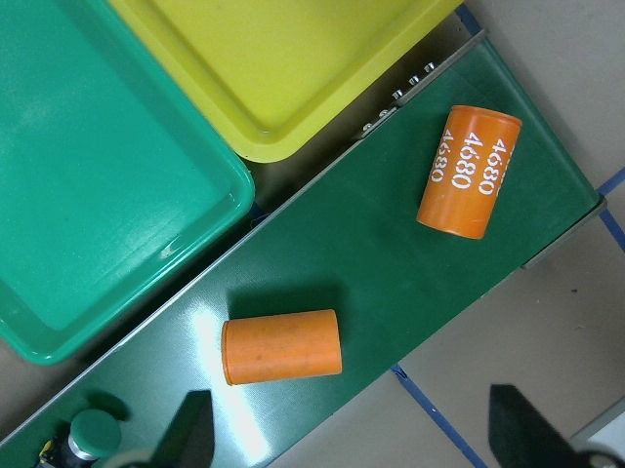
Work out how far the green cap at (94,431) is from the camera's viewpoint. [cm] Answer: 34.0
camera to the orange cylinder at (479,140) distance pls
[cm] Answer: 29.3
What's the minimum gripper opening that fits around the orange cylinder at (479,140) in cm? Answer: 4.6
How long is the orange cylinder at (479,140) in reality in cm? Answer: 8.3
